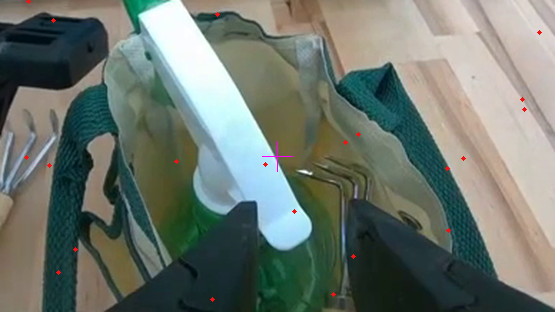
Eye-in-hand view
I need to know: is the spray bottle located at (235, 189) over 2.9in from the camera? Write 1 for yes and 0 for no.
1

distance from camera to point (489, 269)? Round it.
7in

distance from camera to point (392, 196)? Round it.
7in

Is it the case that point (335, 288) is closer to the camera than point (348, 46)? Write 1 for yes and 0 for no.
1

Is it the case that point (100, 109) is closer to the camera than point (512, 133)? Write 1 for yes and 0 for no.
1

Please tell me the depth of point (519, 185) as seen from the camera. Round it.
13in

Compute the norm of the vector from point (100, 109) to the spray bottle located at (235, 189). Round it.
2in

